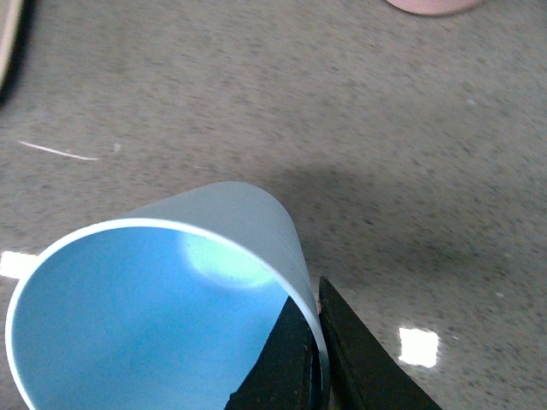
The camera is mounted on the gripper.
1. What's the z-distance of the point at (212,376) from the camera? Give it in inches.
5.1
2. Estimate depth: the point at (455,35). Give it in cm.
22.2
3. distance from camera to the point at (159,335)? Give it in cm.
13.6
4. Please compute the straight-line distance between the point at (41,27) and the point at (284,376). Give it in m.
0.381
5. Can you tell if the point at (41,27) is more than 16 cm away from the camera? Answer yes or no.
Yes
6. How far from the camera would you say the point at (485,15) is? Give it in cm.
21.8
